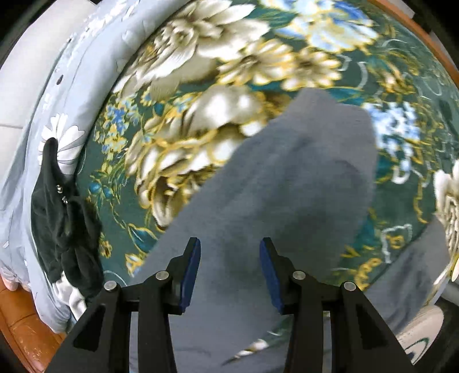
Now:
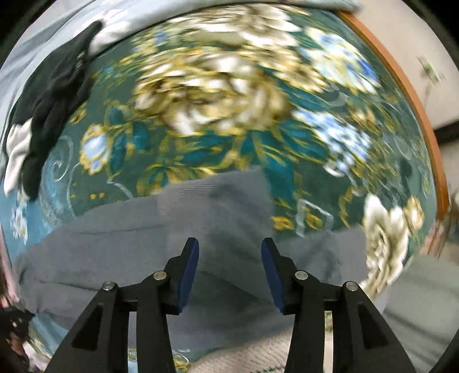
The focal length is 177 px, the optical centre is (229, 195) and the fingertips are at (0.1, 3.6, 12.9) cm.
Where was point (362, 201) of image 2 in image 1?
[432, 187]
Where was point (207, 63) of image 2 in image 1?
[196, 122]
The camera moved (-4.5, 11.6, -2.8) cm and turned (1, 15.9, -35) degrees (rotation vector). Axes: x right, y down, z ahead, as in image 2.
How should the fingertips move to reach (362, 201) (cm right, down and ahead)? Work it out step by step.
In image 1: (432, 187)
Lens distortion: too large to triangulate
Estimated depth ≈ 21.3 cm
Right of the camera ≈ 20.2 cm
Down from the camera ≈ 1.0 cm
Offset = (right, down, depth) - fingertips = (20.2, 1.0, 21.3) - (0.1, 3.6, 12.9) = (20.1, -2.6, 8.4) cm
Between the fingers? no
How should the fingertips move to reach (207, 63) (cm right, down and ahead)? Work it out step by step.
In image 1: (196, 122)
Lens distortion: too large to triangulate
Estimated depth ≈ 21.2 cm
Right of the camera ≈ -3.4 cm
Down from the camera ≈ -20.0 cm
Offset = (right, down, depth) - fingertips = (-3.4, -20.0, 21.2) - (0.1, 3.6, 12.9) = (-3.5, -23.6, 8.3) cm
Between the fingers? no
